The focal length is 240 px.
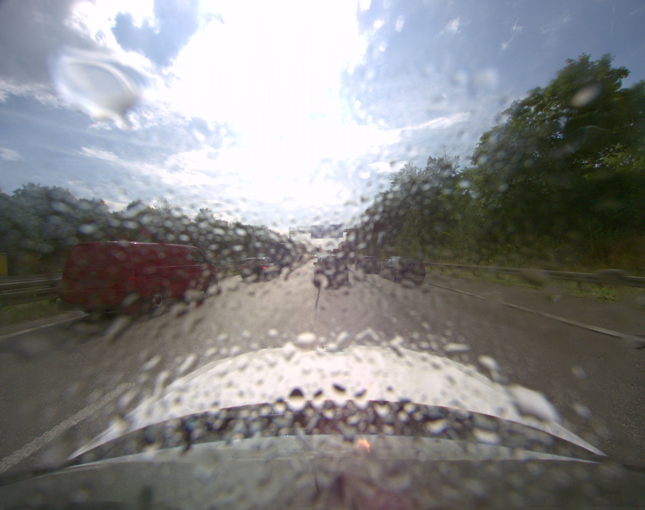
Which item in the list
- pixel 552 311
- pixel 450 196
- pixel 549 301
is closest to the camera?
pixel 552 311

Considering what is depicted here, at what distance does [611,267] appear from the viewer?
10900 mm

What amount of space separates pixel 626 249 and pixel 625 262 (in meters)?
1.36

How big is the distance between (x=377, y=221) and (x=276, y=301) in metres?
60.9

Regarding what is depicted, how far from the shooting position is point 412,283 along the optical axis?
12434 millimetres

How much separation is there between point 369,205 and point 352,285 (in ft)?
167

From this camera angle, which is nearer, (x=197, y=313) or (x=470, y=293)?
(x=197, y=313)

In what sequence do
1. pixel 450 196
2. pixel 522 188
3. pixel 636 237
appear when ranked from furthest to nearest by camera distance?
pixel 450 196 > pixel 522 188 > pixel 636 237

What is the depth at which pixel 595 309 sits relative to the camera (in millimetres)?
6182

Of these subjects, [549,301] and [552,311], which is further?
[549,301]

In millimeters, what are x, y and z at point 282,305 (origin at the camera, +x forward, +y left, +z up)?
(7427, 1382, -1566)

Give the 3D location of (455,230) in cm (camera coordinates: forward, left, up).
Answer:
(2640, -1409, 249)

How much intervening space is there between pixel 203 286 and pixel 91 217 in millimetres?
62868

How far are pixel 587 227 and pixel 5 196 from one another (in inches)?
3123

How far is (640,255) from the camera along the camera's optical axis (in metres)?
10.6

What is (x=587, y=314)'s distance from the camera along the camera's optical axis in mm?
5700

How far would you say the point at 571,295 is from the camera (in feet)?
27.7

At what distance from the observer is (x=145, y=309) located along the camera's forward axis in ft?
19.1

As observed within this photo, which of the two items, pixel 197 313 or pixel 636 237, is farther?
pixel 636 237

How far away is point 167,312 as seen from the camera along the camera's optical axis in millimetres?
6704

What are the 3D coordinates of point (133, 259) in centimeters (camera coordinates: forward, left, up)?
(585, 469, -14)

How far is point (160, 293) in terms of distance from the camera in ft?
21.7

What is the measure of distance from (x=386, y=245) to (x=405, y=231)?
268 inches
